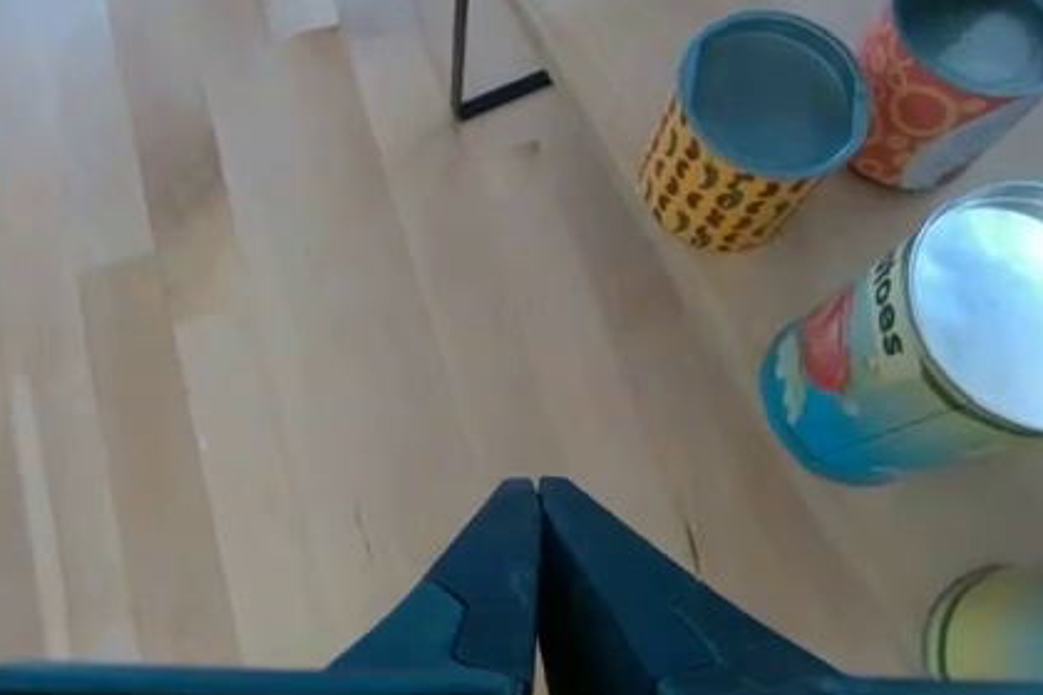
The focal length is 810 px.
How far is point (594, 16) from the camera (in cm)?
34.0
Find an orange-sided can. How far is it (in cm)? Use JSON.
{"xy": [972, 50], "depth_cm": 27.5}
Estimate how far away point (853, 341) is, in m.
0.236
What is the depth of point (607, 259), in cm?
47.1
